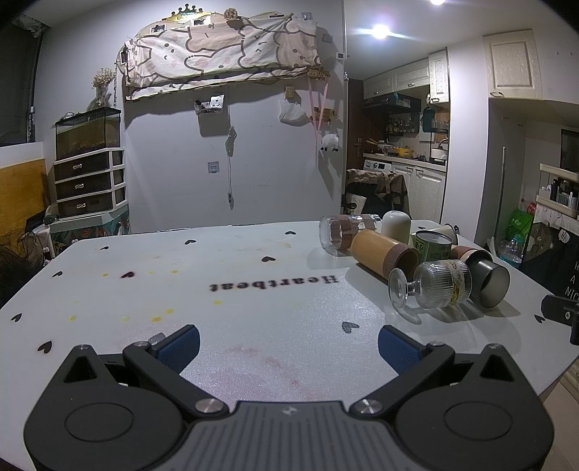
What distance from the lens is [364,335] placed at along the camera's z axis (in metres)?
0.32

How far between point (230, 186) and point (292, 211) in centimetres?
32.5

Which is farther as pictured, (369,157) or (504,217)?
(369,157)

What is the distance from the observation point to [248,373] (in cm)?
26.1

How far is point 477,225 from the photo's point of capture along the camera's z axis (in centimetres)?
149.2

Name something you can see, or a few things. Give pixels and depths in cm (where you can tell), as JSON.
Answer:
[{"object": "ribbed glass goblet", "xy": [434, 286]}, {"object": "clear glass", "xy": [344, 232]}, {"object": "dark cup", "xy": [490, 284], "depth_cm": 33.1}, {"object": "white table", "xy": [253, 301], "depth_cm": 38.8}, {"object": "bamboo cup", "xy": [384, 255], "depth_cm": 41.6}]

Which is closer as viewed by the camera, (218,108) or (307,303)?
(307,303)

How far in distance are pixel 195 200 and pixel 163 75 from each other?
641 millimetres

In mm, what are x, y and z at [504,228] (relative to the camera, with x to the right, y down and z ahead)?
(1546, -256, 1463)

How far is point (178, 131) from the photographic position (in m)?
1.06

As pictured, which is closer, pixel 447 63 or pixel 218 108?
pixel 218 108

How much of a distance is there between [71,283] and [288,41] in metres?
1.26

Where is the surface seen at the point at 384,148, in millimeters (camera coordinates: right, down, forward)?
(1108, -1344, 2794)

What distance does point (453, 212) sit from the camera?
172.8cm

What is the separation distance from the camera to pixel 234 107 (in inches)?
41.96

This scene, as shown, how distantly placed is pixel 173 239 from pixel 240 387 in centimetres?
48.5

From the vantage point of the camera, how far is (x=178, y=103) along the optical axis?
3.287 ft

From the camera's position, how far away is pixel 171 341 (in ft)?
0.35
